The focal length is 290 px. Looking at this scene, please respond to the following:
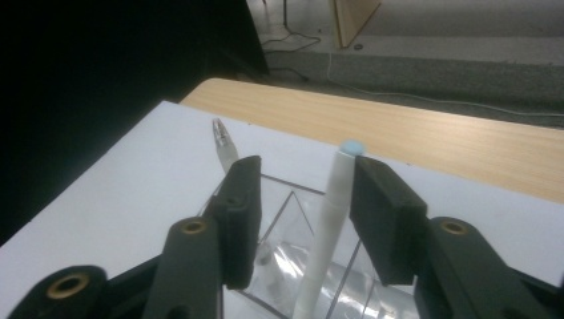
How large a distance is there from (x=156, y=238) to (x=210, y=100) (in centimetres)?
25.5

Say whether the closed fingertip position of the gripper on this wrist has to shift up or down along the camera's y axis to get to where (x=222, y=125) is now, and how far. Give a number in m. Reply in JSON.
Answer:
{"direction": "up", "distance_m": 0.026}

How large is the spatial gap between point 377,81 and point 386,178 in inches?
57.77

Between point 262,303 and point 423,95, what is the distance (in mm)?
1304

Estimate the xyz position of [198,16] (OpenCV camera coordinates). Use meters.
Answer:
(-0.359, -0.621, 1.249)

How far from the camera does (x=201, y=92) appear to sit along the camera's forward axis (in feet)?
1.657

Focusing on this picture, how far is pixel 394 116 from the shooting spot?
0.341m

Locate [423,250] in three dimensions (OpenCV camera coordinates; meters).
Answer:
(0.033, 0.021, 0.068)

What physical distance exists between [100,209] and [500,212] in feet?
1.346

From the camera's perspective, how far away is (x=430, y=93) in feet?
4.183

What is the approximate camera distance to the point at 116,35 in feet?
3.160

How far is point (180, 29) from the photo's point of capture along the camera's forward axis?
1178 millimetres

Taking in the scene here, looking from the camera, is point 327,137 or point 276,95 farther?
point 276,95

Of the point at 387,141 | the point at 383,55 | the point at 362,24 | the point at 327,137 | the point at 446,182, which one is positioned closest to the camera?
the point at 446,182

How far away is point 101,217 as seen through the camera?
0.340m

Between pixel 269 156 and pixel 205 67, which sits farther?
pixel 205 67

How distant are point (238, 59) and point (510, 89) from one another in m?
1.191

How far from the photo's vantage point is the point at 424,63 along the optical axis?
140.5 cm

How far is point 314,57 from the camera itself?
170.3 cm

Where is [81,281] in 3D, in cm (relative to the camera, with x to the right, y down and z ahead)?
(-3.8, 2.3, 5.5)

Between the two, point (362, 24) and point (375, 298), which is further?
point (362, 24)

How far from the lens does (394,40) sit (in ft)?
5.224

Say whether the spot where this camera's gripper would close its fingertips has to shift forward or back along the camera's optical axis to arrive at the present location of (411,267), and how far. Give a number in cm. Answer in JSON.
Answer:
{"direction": "back", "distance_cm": 4.1}

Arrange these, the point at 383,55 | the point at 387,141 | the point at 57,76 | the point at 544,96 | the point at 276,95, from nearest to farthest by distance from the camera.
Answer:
the point at 387,141 < the point at 276,95 < the point at 57,76 < the point at 544,96 < the point at 383,55

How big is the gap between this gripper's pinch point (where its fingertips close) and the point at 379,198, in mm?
40

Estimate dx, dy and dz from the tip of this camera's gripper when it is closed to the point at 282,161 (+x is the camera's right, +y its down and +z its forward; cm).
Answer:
(-0.8, -0.4, 20.6)

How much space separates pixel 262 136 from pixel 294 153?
0.055m
